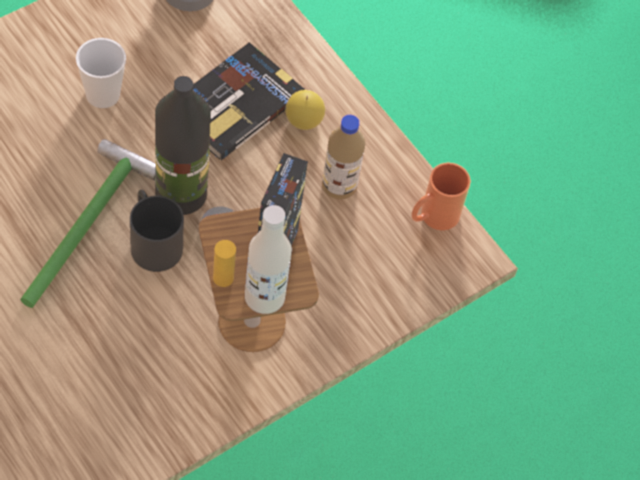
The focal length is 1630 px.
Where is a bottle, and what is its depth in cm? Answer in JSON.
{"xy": [268, 264], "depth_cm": 229.5}
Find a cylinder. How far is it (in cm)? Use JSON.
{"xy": [224, 263], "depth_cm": 237.3}
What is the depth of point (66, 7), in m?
2.929
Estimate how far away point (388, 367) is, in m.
3.447
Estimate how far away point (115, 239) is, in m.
2.692
